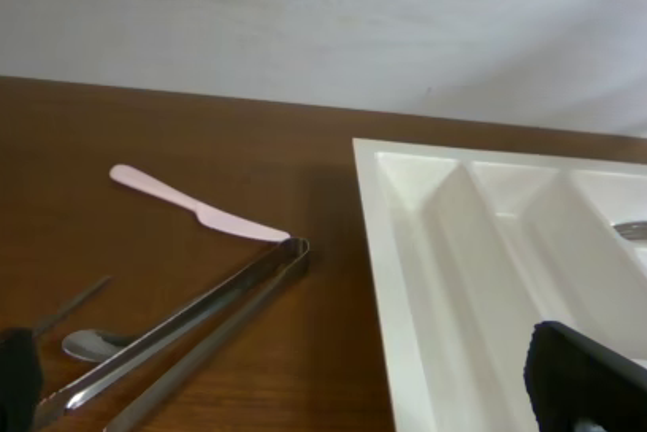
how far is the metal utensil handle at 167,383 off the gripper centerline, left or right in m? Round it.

left by 0.06 m

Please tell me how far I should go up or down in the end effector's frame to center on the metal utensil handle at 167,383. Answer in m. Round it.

down by 0.15 m

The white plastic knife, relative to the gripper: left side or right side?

left

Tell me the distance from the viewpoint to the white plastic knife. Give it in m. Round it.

0.41 m

